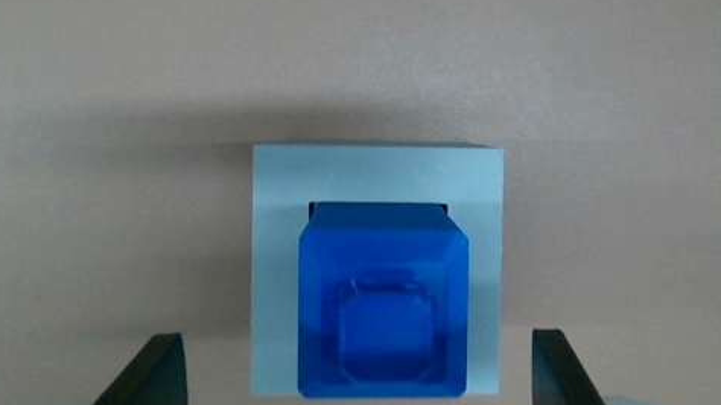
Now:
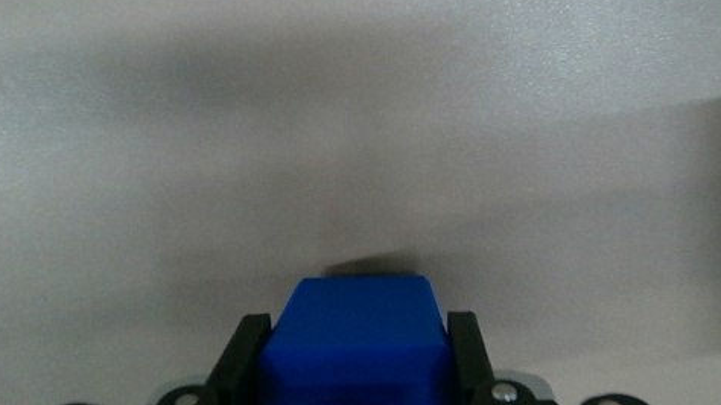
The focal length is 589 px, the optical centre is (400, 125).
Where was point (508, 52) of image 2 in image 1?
[106, 85]
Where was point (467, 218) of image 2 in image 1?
[62, 202]
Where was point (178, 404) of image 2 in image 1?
on the gripper
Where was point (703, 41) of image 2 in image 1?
[246, 96]
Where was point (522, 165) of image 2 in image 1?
[107, 167]
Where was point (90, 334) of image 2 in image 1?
out of view
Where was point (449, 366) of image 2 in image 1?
on the gripper
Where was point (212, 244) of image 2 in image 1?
out of view
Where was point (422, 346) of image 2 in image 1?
moved
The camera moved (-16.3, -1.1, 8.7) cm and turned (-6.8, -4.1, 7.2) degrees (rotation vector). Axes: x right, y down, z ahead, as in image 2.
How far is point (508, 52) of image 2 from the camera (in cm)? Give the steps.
Same point in image 1: (106, 85)
Lens distortion: small
With the camera's turn undone = (106, 85) rotated by (6.8, 4.1, -7.2) degrees = (147, 51)
Disparity in x = 147 − 508 = -361 px
Pixels from centre = 147 − 400 = -253 px
Depth = (focal length × move right − pixels from centre × move ahead) ÷ disparity = (589 × (-16.3) − (-253) × 8.7) ÷ (-361) = (-9600.7 − (-2201.1)) ÷ (-361) = -7399.6 ÷ (-361) = 20.5 cm
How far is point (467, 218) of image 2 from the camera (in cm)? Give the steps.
Same point in image 1: (62, 202)
Lens distortion: small
With the camera's turn undone = (62, 202) rotated by (6.8, 4.1, -7.2) degrees = (127, 167)
Disparity in x = 127 − 467 = -340 px
Pixels from centre = 127 − 400 = -273 px
Depth = (focal length × move right − pixels from centre × move ahead) ÷ disparity = (589 × (-16.3) − (-273) × 8.7) ÷ (-340) = (-9600.7 − (-2375.1)) ÷ (-340) = -7225.6 ÷ (-340) = 21.3 cm
